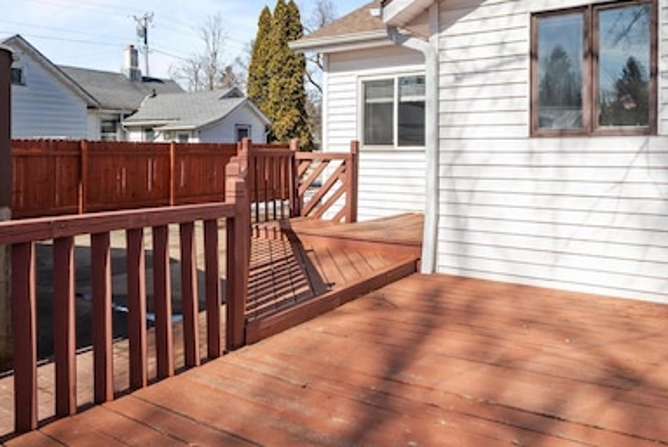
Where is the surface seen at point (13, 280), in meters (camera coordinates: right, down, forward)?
(-1.18, 0.21, 2.24)

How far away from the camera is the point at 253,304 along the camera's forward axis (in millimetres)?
4042

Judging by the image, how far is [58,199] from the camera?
11.9 meters

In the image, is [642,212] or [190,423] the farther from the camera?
[642,212]

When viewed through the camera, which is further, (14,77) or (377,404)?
(14,77)

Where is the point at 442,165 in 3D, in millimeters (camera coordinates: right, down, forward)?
(956, -520, 5353)

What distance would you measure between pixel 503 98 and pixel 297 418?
3449mm

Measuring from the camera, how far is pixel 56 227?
230cm

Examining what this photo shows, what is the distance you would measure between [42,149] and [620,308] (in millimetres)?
10607

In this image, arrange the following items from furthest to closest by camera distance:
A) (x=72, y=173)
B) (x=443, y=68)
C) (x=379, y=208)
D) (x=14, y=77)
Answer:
(x=14, y=77)
(x=72, y=173)
(x=379, y=208)
(x=443, y=68)

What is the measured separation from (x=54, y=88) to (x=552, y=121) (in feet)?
62.5

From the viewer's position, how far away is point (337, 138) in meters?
9.39

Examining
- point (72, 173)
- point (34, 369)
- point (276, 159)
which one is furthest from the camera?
point (72, 173)

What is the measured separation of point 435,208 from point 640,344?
88.2 inches

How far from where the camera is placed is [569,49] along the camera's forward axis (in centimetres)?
469

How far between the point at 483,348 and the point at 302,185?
5084 mm

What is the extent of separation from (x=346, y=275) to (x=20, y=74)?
17.3 meters

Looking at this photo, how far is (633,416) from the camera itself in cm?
254

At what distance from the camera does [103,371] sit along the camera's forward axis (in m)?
2.61

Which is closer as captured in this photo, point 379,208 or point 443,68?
point 443,68

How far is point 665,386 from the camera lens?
2.88m

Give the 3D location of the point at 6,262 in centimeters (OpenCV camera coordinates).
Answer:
(-244, 29, 451)

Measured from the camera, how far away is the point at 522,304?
4405 millimetres
